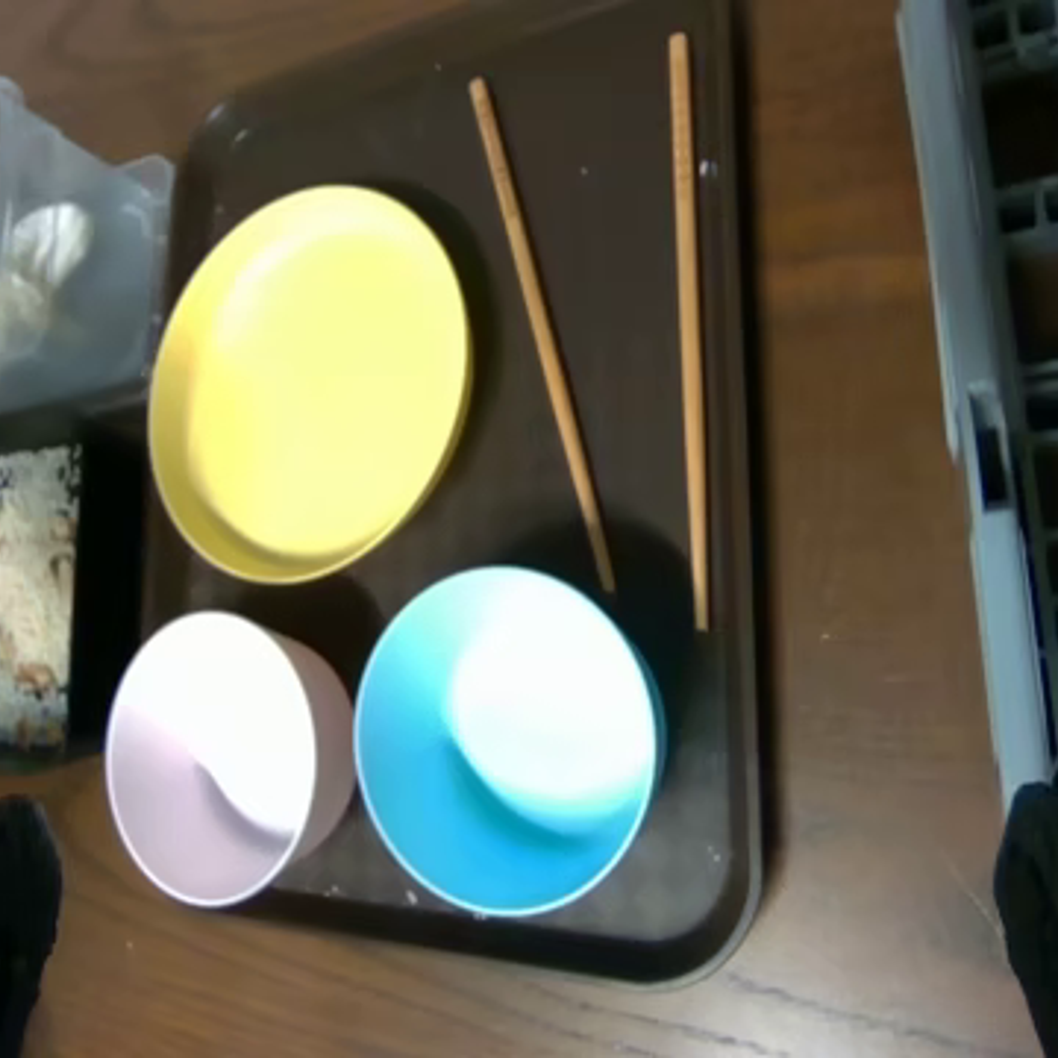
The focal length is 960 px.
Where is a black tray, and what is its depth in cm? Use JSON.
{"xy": [357, 121], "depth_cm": 45.9}
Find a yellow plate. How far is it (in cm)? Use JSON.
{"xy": [312, 377], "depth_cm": 44.9}
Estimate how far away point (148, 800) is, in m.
0.431
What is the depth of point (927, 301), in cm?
32.8
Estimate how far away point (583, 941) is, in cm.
35.5
